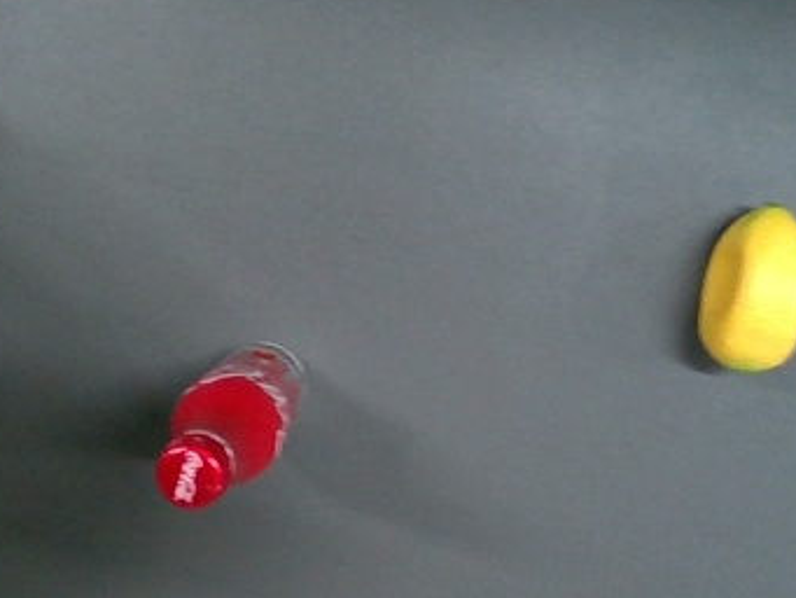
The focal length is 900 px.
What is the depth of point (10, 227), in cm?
52.8
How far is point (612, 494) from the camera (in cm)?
52.5
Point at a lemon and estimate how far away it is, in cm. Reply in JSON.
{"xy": [757, 286], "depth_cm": 44.6}
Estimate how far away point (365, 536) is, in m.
0.545
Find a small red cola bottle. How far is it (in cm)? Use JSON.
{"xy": [227, 428], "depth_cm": 37.5}
